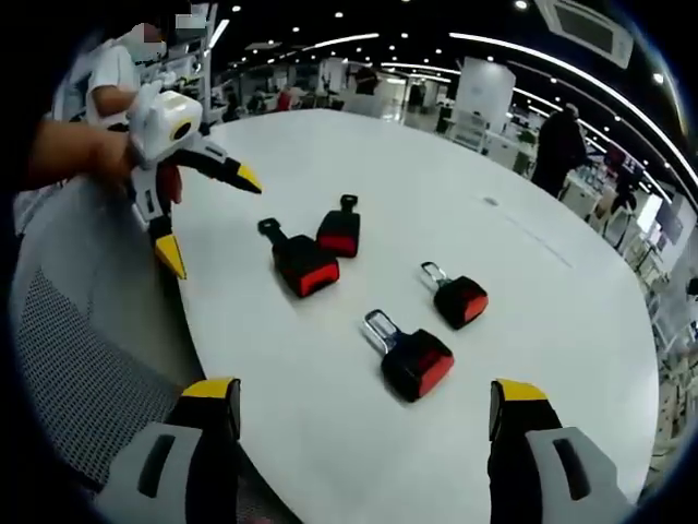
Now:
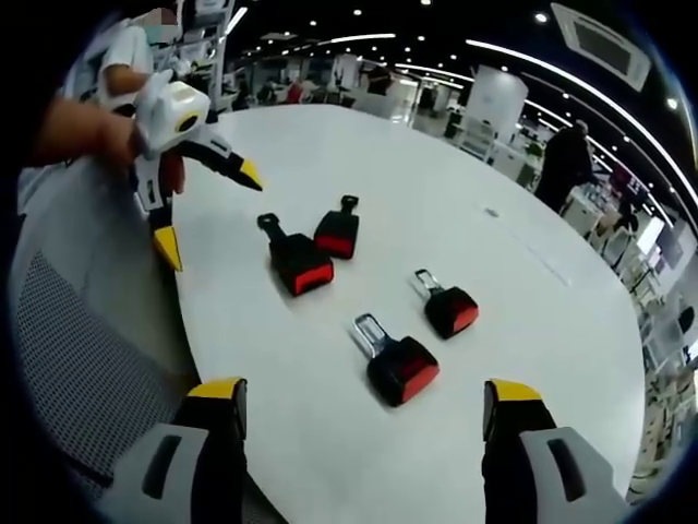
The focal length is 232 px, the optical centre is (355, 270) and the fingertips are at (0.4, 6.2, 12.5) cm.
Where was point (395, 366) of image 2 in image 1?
[409, 360]
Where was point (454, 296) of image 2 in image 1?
[462, 285]
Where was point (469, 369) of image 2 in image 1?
[483, 359]
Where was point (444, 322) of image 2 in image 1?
[455, 313]
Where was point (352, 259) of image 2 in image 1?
[356, 257]
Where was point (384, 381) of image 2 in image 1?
[399, 376]
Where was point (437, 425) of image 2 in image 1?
[456, 417]
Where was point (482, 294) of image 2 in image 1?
[489, 283]
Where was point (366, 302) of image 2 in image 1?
[374, 299]
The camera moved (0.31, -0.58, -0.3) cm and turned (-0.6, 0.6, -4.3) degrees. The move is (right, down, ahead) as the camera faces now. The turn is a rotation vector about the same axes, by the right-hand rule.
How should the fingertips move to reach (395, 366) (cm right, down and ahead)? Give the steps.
In image 1: (409, 360)
Lens distortion: small
With the camera's turn undone = (409, 360) rotated by (0.6, -0.6, 4.3) degrees = (399, 361)
Disparity in y = 361 − 366 = -5 px, too small to triangulate
Estimated depth ≈ 18.0 cm
Right of the camera ≈ 3.3 cm
Down from the camera ≈ 8.0 cm
Offset = (right, down, depth) − fingertips = (3.3, 8.0, 18.0) − (0.4, 6.2, 12.5) = (2.9, 1.8, 5.5) cm
Between the fingers? no
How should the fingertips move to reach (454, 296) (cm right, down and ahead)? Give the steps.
In image 1: (462, 285)
Lens distortion: small
With the camera's turn undone = (462, 285) rotated by (0.6, -0.6, 4.3) degrees = (458, 290)
Disparity in y = 290 − 296 = -6 px, too small to triangulate
Estimated depth ≈ 24.0 cm
Right of the camera ≈ 11.0 cm
Down from the camera ≈ 2.9 cm
Offset = (right, down, depth) − fingertips = (11.0, 2.9, 24.0) − (0.4, 6.2, 12.5) = (10.6, -3.3, 11.5) cm
Between the fingers? no
